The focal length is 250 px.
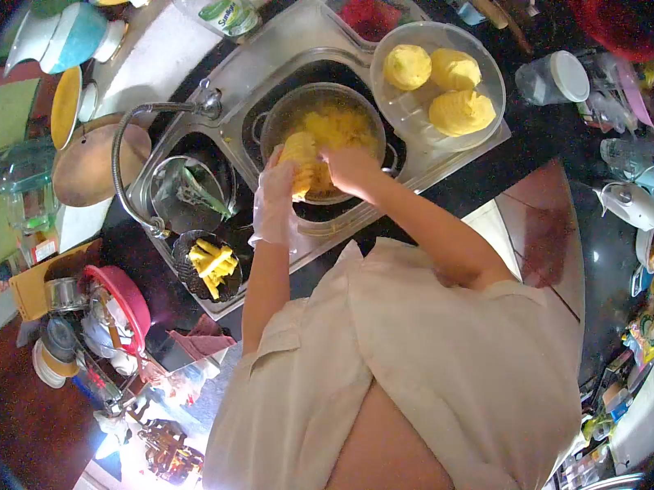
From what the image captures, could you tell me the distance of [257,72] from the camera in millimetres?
419

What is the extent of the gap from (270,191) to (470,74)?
1.227 ft

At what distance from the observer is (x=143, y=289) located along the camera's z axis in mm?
695

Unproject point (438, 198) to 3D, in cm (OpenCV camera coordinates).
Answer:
(21.0, -8.9, 43.9)

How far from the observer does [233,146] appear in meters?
0.490

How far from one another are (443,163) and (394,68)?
201 mm

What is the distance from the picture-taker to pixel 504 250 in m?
1.138

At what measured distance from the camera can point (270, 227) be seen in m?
0.400

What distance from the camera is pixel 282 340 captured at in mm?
241

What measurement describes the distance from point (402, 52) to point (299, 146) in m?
0.270

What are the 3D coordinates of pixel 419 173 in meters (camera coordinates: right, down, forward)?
(0.172, -0.135, 0.435)

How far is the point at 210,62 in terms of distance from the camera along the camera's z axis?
396mm

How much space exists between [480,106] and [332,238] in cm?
36.7

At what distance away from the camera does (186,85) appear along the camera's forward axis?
0.428m

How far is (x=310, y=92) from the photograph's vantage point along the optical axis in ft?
1.534

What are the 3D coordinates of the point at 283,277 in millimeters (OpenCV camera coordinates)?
(-71, 53, 409)

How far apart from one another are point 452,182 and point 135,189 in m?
0.796

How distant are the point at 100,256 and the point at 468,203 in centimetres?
113.4
